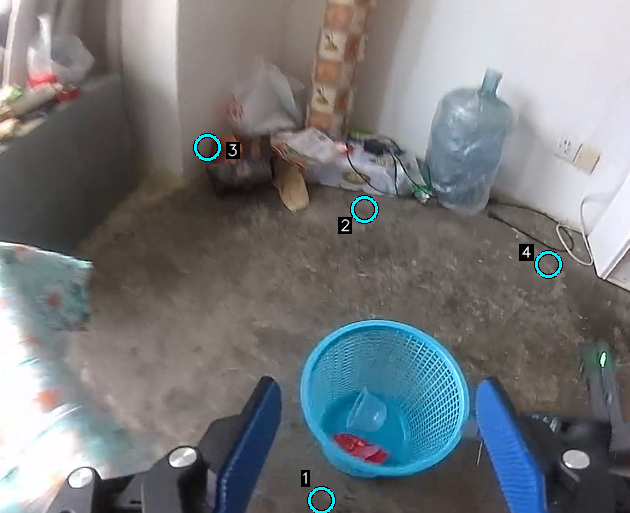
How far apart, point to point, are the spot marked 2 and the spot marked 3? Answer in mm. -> 581mm
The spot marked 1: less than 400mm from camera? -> no
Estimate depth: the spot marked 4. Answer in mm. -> 1077mm
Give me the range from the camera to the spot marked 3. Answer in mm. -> 1209mm
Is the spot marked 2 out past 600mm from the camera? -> yes
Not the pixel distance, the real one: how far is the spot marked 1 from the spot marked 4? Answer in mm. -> 1023mm
